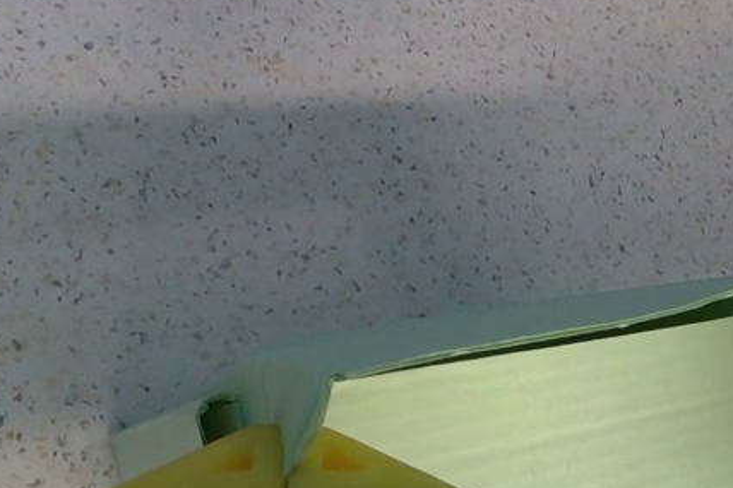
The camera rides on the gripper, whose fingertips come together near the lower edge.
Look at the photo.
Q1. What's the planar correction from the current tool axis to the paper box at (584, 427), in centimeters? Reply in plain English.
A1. The sideways and vertical offset from the gripper's axis to the paper box at (584, 427) is 5.9 cm to the right and 2.3 cm down.

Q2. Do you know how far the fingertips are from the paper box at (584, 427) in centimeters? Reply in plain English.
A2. Distance from the claw tips to the paper box at (584, 427) is estimated at 7.1 cm.

